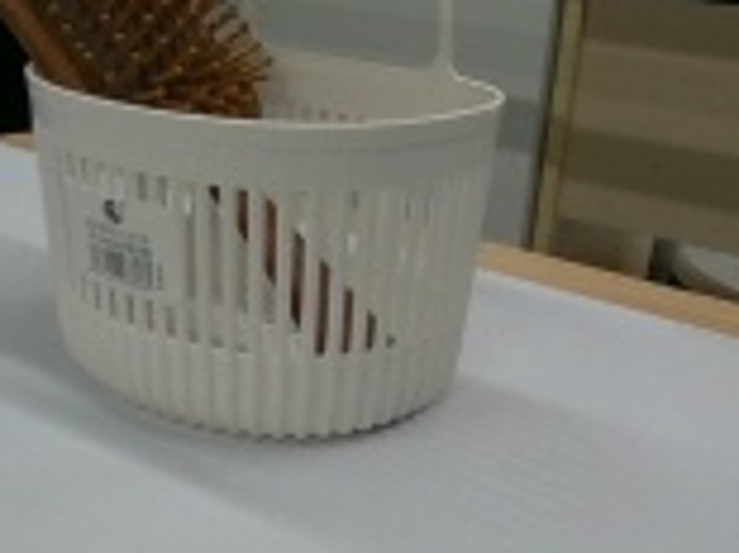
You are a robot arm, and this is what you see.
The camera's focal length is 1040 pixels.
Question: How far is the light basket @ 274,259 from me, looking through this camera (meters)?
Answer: 0.299m.

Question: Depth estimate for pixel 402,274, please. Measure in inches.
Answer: 12.4in.

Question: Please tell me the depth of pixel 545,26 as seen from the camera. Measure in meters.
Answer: 1.505m.

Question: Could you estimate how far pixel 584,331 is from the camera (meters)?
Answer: 0.428m.

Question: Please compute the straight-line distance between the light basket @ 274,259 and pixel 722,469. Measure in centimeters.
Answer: 15.5cm.

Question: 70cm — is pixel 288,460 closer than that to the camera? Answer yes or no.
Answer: Yes.

